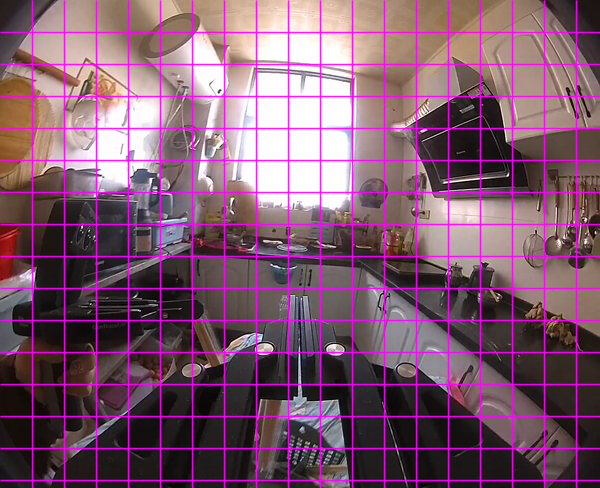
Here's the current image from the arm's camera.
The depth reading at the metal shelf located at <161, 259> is 1.08 metres.
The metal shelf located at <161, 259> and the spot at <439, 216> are 1.89 metres apart.
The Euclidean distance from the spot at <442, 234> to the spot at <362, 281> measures 0.70 metres.
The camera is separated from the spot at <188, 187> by 1.72 metres.
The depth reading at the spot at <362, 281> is 1.61 metres.
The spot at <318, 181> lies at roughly 2.15 metres from the camera.
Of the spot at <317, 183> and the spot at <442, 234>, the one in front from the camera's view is the spot at <442, 234>.
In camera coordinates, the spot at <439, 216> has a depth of 1.53 metres.
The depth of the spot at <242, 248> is 1.63 metres.
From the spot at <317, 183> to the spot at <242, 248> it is 1.00 metres.
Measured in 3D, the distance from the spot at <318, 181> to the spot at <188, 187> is 1.19 metres.
